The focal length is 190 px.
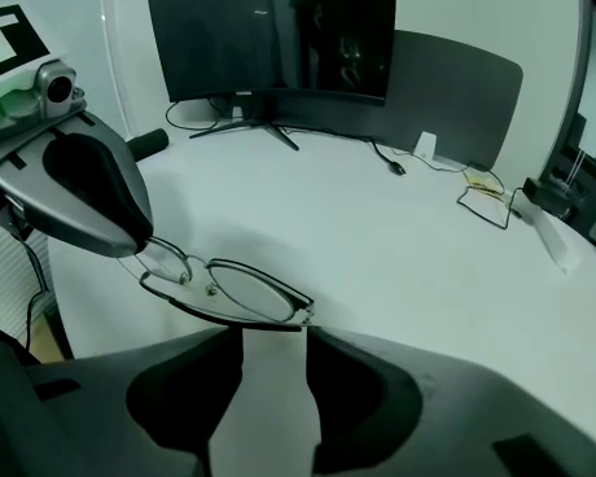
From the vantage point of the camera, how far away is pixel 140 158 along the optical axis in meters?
0.358

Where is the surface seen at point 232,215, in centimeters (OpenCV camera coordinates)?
(-7.9, -2.7, 22.6)

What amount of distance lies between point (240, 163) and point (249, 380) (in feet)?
1.094

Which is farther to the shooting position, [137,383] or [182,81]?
[182,81]

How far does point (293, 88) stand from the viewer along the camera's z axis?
13.97 inches

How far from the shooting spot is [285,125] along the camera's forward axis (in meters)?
0.525

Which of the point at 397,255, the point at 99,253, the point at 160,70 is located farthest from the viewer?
the point at 160,70

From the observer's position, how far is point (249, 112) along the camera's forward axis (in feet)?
1.729

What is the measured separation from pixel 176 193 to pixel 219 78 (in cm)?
35.8

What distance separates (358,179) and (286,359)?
277mm

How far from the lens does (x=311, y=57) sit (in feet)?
0.975

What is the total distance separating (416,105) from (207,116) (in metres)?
0.662

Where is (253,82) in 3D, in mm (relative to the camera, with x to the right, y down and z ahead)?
(-94, -360, 368)

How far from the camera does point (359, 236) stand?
0.687 ft

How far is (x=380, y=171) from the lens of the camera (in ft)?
1.096

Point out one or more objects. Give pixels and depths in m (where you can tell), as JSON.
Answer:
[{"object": "glasses", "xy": [232, 289]}, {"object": "white desk", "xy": [411, 244], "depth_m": 0.204}]

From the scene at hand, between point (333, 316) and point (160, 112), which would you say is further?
point (160, 112)

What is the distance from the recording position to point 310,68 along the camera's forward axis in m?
0.313
